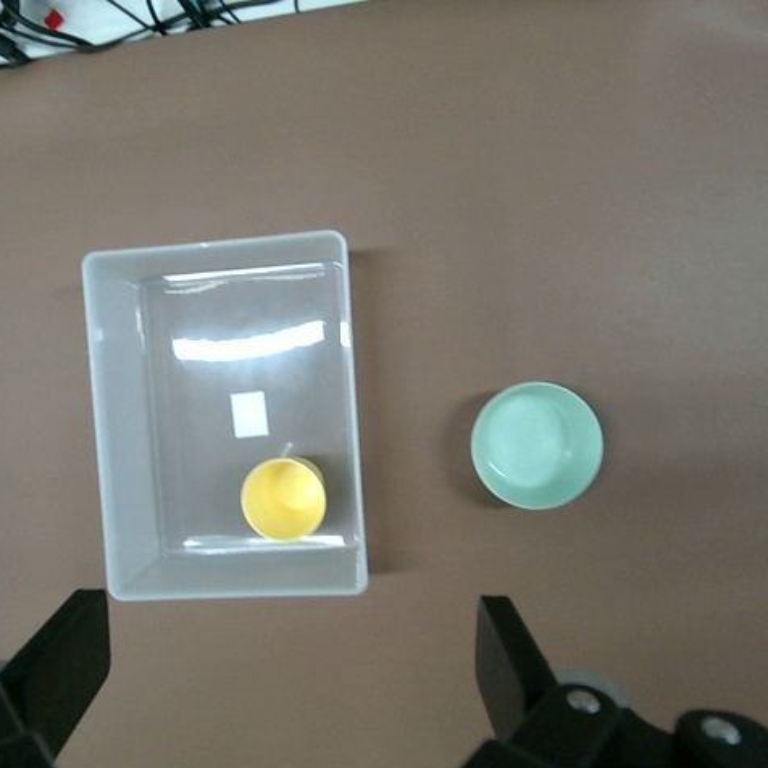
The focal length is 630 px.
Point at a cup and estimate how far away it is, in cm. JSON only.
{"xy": [284, 488], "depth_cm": 61.9}
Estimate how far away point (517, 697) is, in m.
0.12
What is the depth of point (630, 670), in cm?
62.6
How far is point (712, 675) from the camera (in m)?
0.62
